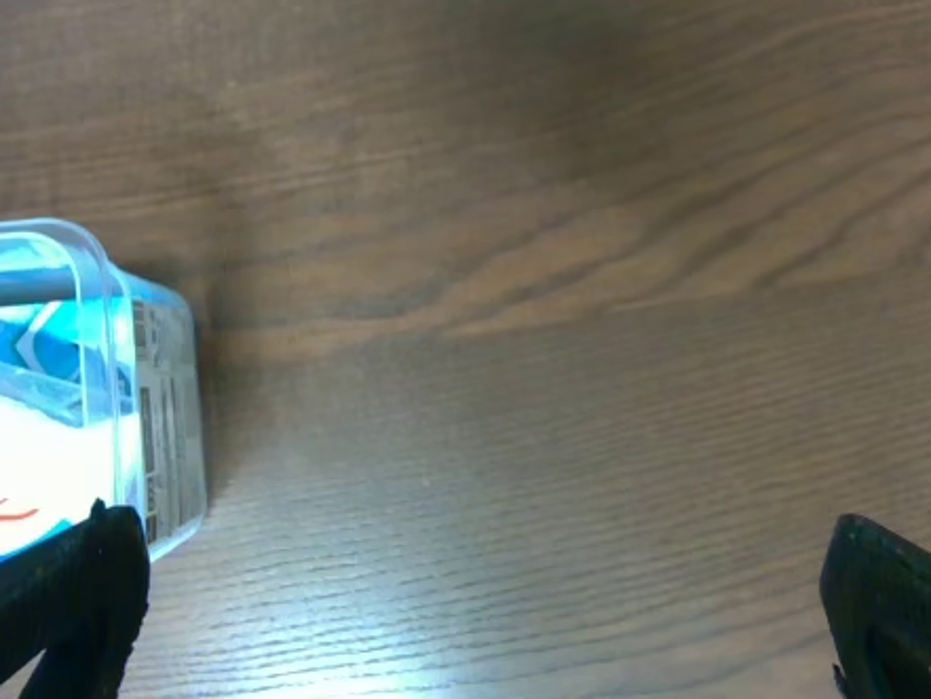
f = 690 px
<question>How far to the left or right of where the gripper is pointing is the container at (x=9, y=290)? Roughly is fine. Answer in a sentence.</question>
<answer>To be in line with the container at (x=9, y=290), the fingertips should slide 19cm left.</answer>
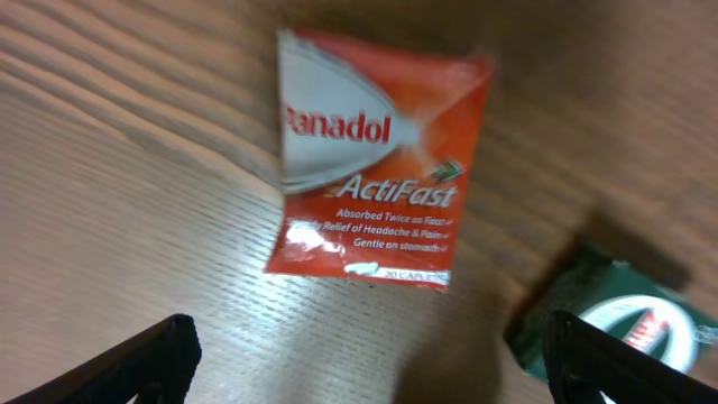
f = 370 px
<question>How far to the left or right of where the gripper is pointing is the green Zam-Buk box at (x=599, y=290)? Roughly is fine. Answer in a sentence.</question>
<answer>To be in line with the green Zam-Buk box at (x=599, y=290), the fingertips should slide 10cm right.</answer>
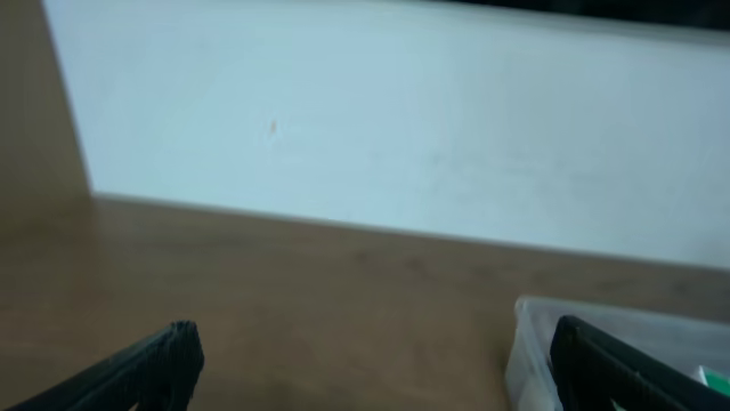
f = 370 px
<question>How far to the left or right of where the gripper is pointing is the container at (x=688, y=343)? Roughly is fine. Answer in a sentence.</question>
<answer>To be in line with the container at (x=688, y=343), the fingertips should slide 32cm right.</answer>
